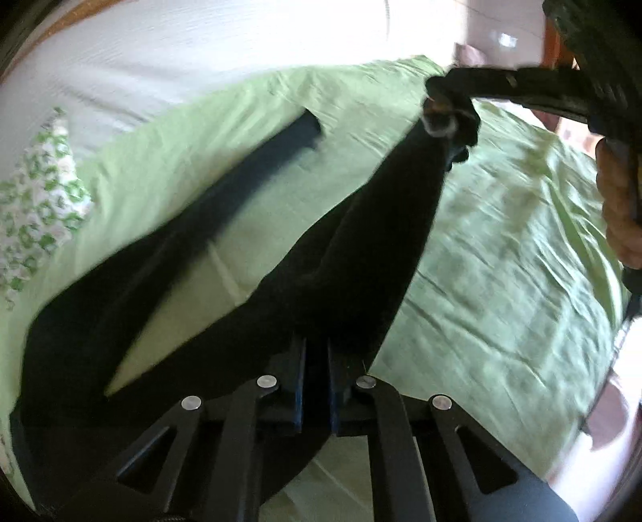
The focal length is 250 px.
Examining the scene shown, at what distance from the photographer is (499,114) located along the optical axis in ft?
1.042

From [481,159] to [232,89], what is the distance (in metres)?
0.443

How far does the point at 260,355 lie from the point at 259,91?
45.1 cm

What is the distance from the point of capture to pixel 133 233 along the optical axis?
260 mm

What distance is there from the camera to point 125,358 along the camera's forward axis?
0.568ft

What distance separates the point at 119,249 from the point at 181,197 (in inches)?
4.25

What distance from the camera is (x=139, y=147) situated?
312 mm

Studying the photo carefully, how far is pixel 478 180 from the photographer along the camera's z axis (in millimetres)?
226

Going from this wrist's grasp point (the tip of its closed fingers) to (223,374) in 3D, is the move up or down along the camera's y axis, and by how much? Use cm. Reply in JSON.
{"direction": "down", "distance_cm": 4.0}

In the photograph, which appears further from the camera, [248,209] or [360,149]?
[360,149]

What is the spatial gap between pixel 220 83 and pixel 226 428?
0.538m

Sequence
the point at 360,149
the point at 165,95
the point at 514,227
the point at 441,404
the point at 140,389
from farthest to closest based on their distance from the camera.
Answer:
the point at 165,95
the point at 360,149
the point at 514,227
the point at 140,389
the point at 441,404

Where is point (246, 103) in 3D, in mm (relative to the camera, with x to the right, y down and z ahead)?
(-125, -297, 360)

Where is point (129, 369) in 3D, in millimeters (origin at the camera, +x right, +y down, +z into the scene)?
(-173, 93, 168)

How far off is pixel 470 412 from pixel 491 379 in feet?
0.089

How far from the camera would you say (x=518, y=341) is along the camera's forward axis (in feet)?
0.430

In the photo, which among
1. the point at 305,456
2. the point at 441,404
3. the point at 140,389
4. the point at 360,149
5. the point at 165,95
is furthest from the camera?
the point at 165,95

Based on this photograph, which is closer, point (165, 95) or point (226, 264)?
point (226, 264)

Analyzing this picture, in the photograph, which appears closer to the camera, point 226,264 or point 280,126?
point 226,264

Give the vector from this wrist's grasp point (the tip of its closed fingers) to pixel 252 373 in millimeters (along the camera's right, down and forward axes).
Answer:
(-41, 34, 20)

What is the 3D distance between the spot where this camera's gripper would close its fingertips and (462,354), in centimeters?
10.0

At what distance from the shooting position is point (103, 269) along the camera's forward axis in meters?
0.205

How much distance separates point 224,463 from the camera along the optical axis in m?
0.042

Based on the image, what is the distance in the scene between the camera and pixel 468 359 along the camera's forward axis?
13.4 cm

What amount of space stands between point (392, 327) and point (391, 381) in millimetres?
36

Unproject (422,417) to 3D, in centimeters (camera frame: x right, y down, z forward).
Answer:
(3.3, 4.6, 6.2)

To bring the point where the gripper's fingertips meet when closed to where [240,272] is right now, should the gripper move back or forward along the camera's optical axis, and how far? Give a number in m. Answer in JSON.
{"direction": "forward", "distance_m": 0.074}
